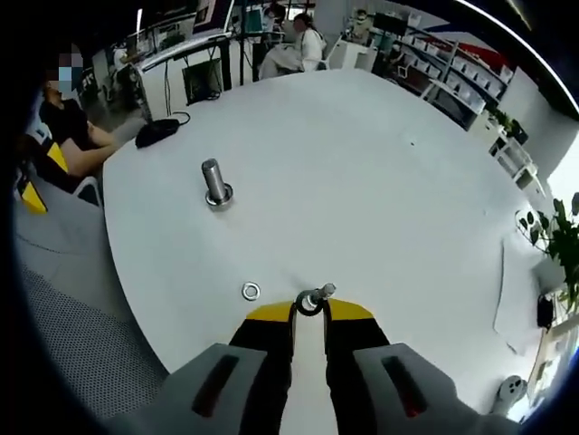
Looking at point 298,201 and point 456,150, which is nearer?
point 298,201

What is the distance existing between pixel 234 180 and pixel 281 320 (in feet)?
0.732

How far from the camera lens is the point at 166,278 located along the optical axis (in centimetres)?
17.6

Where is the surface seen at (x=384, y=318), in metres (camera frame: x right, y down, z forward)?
(0.097, 0.116, 0.181)

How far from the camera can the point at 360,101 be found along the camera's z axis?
0.481m

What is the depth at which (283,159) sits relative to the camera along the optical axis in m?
0.296

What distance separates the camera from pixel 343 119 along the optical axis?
397mm

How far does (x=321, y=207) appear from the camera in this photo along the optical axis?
0.252 m

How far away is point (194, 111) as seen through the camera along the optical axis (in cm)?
37.3

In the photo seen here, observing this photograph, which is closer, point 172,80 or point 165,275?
point 165,275

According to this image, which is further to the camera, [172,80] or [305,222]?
[172,80]

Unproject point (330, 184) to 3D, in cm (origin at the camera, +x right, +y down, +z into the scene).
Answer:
(4.5, -4.7, 27.7)

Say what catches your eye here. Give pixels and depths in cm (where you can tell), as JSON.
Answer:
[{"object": "shiny silver metal threaded stud", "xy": [214, 183], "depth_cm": 19.8}, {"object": "smooth matt white worktop", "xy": [380, 181], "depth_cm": 29.5}, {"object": "small bright metal ring washer", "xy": [250, 292]}]

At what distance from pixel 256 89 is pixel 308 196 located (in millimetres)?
423

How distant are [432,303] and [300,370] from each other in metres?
0.187

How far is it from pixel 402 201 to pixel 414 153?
0.178 m

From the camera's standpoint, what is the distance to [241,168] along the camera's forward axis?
0.276m

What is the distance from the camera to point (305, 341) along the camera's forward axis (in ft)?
0.536
